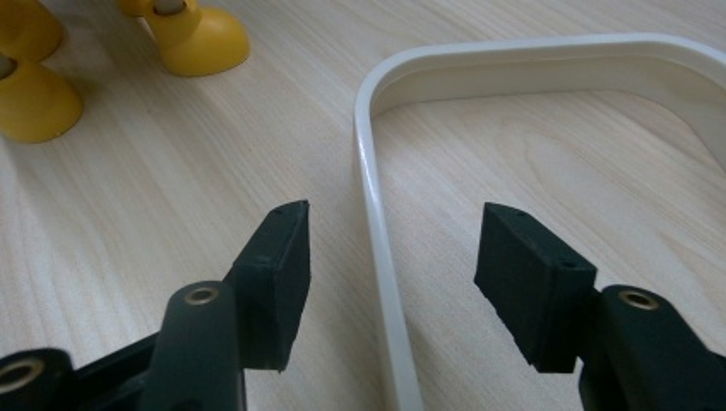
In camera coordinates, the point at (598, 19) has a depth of 9.0 inches.
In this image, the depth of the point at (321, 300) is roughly 5.4 inches.
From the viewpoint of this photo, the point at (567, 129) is 7.1 inches away.
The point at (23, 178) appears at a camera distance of 6.3 inches.
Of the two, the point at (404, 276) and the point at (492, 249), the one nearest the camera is the point at (492, 249).
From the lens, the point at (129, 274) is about 5.5 inches away.
